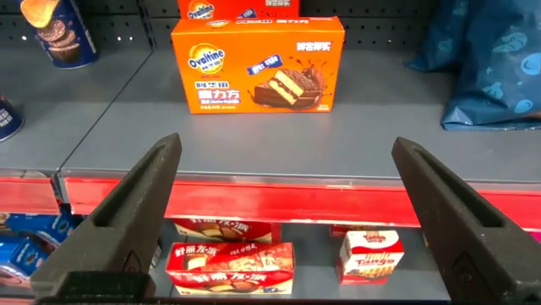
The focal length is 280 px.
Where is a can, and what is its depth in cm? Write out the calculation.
Location: (51, 15)
Opposite edges: (38, 39), (81, 18)
Size in pixels = sqrt((81 - 38)^2 + (39 - 18)^2) = 48 px
Actual size ≈ 6.7 cm
Depth = focal length * actual size / size in pixels = 280 * 6.7 / 48 = 39.1 cm
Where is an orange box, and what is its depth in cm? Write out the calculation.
Location: (259, 63)
Opposite edges: (178, 67), (339, 64)
Size in pixels = sqrt((339 - 178)^2 + (67 - 64)^2) = 161 px
Actual size ≈ 16.7 cm
Depth = focal length * actual size / size in pixels = 280 * 16.7 / 161 = 29.0 cm
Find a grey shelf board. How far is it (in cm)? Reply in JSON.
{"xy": [335, 144], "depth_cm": 28.7}
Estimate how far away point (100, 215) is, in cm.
7.8
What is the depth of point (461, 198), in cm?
8.7
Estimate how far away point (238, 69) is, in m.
0.290
